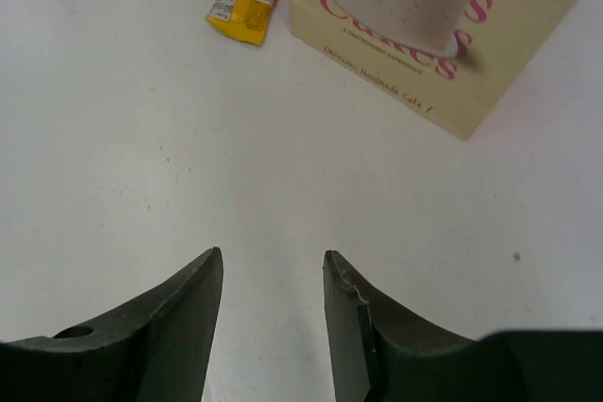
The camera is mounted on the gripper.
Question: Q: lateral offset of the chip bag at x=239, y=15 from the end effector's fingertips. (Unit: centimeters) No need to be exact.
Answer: 5 to the left

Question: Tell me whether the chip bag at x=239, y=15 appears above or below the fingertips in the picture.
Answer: above

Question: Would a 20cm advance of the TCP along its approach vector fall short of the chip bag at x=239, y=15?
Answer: yes

